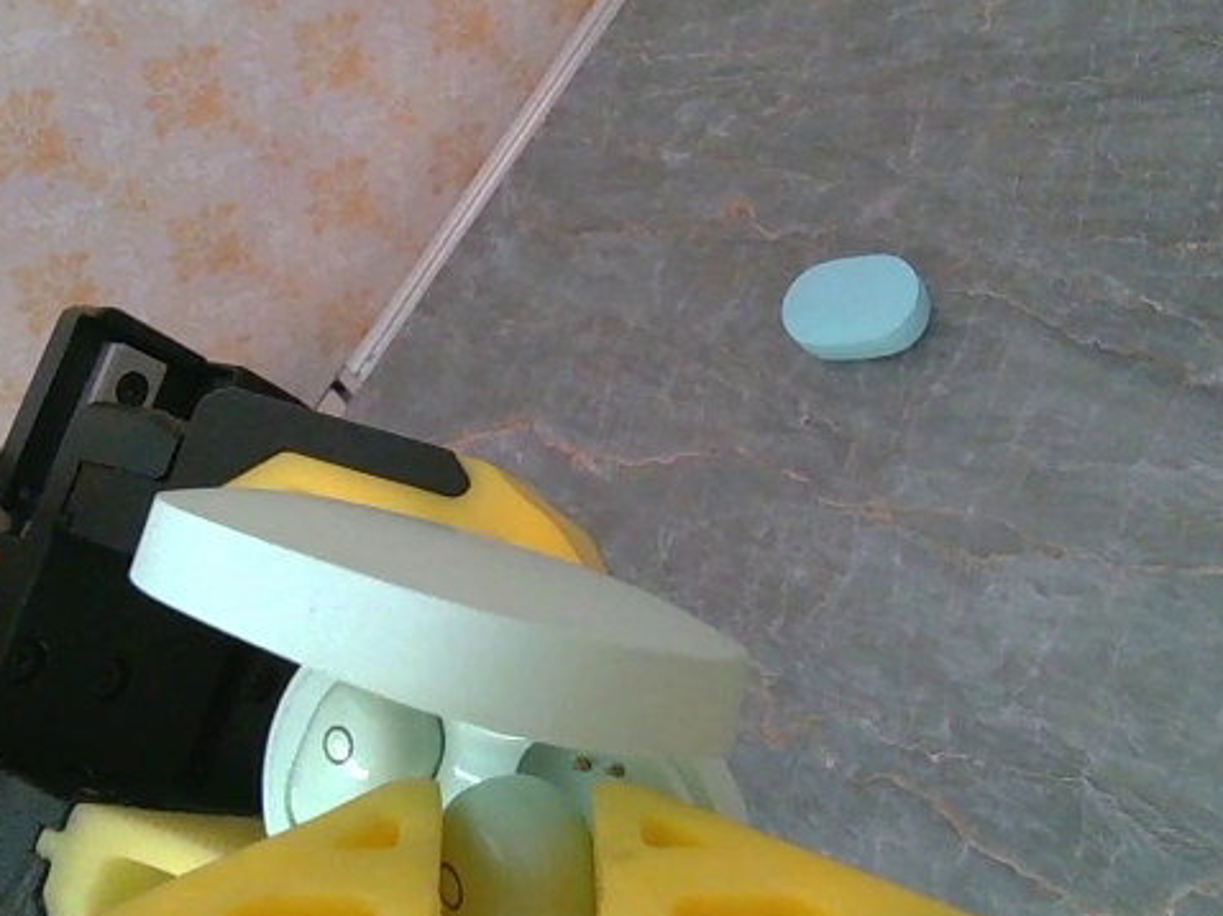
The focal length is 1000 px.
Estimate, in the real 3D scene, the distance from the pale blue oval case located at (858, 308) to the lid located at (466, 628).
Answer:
383 millimeters.
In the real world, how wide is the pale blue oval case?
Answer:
61 millimeters.
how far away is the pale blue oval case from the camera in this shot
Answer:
418 millimeters.
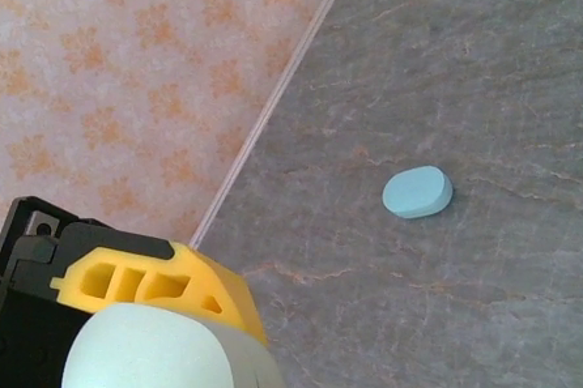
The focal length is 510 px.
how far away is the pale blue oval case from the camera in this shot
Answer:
449 millimeters.
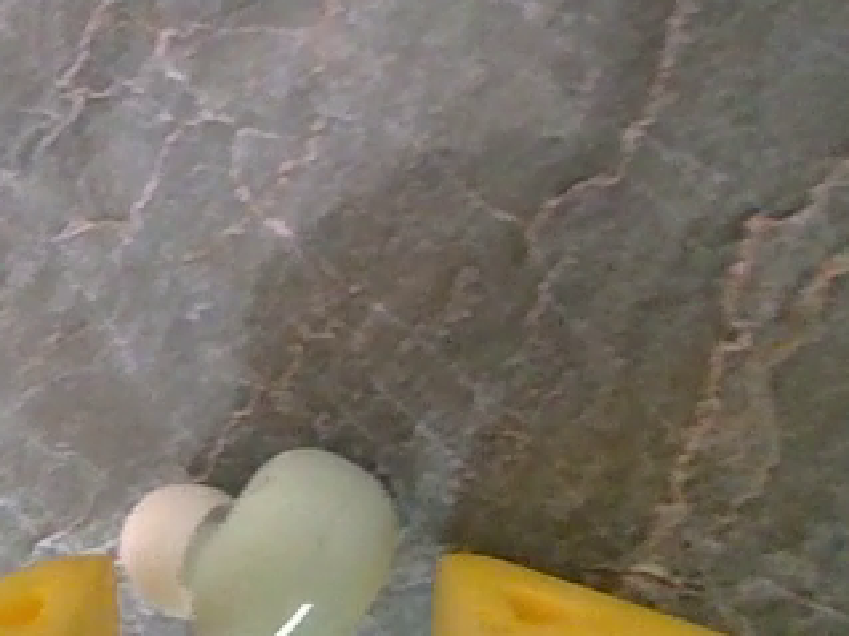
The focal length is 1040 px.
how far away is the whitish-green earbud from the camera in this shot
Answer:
87 millimeters.
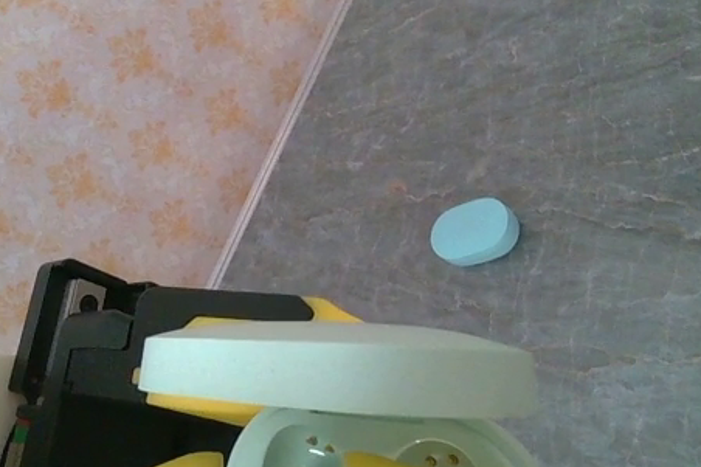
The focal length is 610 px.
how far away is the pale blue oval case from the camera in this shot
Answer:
416 millimeters.
